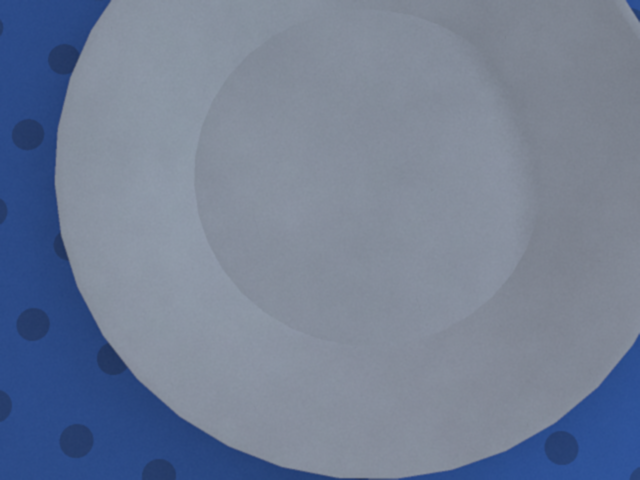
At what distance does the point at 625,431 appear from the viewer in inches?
18.91

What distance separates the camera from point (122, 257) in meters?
0.477

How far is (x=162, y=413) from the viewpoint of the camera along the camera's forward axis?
1.578 ft

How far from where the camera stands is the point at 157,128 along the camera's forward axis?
49.3 cm

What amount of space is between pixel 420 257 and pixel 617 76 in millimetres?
92

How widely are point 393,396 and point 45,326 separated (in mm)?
121

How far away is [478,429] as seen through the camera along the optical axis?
0.463 m

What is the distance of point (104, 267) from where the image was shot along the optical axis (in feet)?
1.554

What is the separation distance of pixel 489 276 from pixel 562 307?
0.027m

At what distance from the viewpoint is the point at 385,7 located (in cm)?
50.8

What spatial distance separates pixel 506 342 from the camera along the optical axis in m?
0.477

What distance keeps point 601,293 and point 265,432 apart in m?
0.120

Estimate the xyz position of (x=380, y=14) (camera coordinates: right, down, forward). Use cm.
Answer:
(2.1, -8.0, 50.7)

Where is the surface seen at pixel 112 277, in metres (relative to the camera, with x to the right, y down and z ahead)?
(-0.069, 0.012, 0.474)
